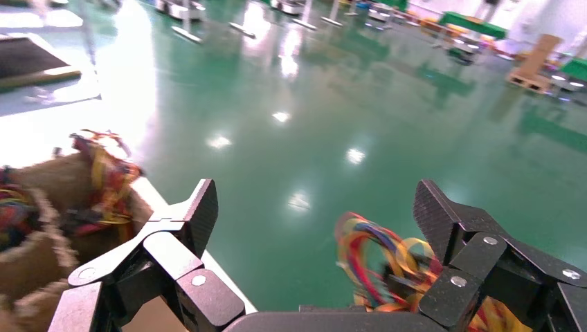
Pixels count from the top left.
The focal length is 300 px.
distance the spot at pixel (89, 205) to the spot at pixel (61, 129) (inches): 22.3
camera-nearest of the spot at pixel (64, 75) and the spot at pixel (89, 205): spot at pixel (89, 205)
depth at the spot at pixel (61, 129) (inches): 35.1
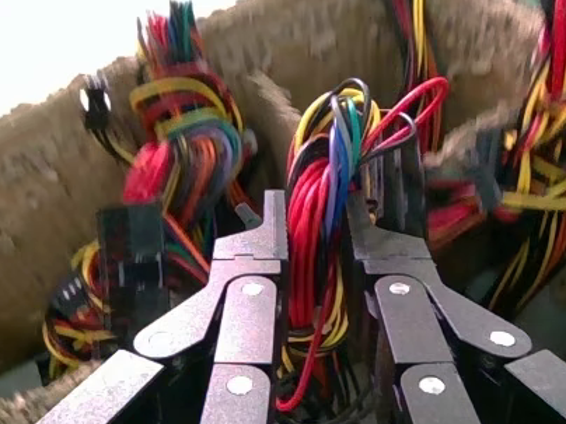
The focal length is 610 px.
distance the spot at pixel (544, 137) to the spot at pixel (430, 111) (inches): 2.6
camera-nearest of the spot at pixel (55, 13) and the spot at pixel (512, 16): spot at pixel (512, 16)
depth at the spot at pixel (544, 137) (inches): 7.6
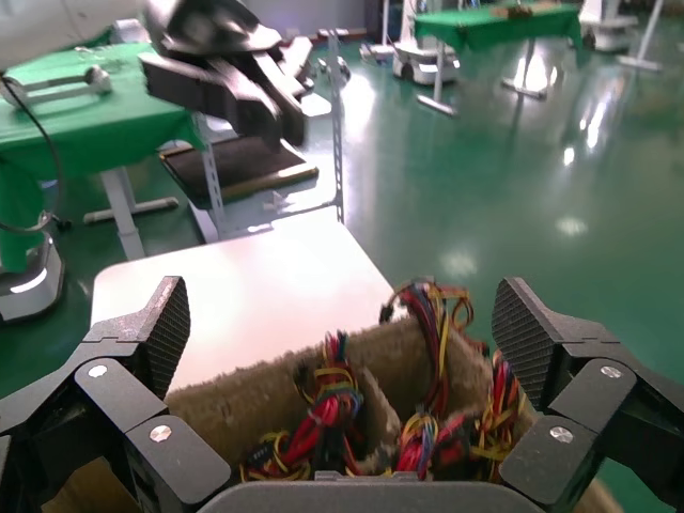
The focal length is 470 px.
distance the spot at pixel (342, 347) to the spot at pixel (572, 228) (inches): 80.6
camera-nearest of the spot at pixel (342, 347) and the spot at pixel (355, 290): spot at pixel (342, 347)
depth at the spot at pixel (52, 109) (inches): 52.1
